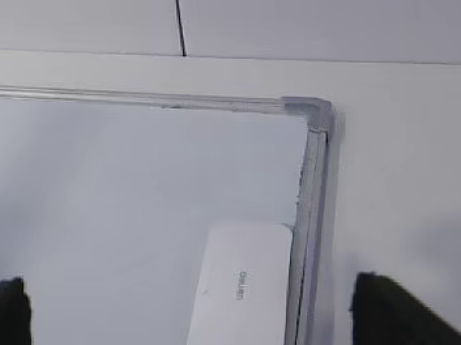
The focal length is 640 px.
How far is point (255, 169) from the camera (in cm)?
55.3
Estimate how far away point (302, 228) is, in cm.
50.1
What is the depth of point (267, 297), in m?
0.42
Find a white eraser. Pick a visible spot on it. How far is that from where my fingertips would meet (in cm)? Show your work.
Where the fingertips would meet: pixel (187, 317), depth: about 12.1 cm
White eraser: pixel (238, 320), depth: about 41.2 cm
Ahead = object depth - fingertip depth = 41.2 - 12.1 = 29.1 cm
Right of the fingertips: about 3.0 cm
Down from the fingertips: about 6.4 cm
Total distance = sqrt(ahead^2 + right^2 + down^2) = sqrt(29.1^2 + 3.0^2 + 6.4^2) = 29.9 cm
